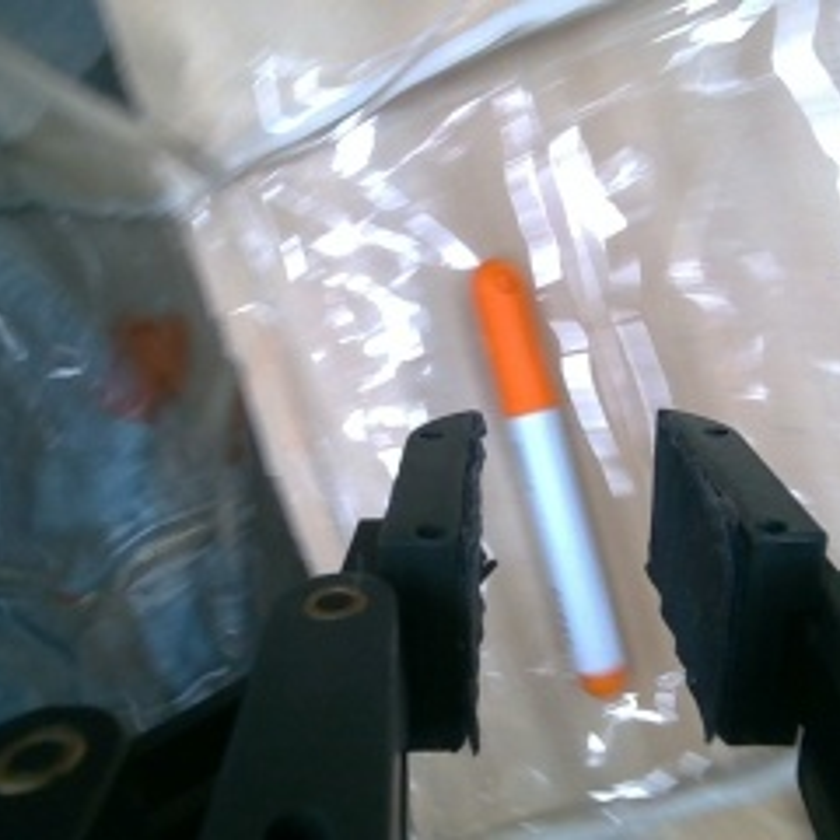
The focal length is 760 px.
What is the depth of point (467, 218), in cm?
23.9
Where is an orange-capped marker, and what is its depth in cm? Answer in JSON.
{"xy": [544, 474], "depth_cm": 22.7}
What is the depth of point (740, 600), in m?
0.07
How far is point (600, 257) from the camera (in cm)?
23.5
